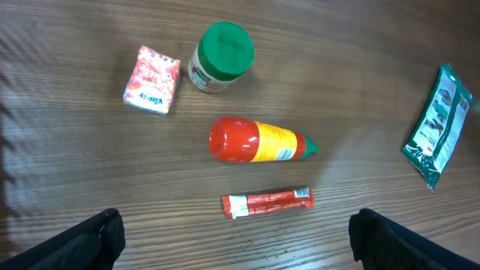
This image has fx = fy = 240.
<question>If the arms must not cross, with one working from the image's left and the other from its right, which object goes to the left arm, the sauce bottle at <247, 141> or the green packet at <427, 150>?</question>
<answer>the sauce bottle</answer>
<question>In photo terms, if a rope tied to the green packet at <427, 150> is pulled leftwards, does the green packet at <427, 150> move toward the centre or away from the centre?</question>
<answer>toward the centre</answer>
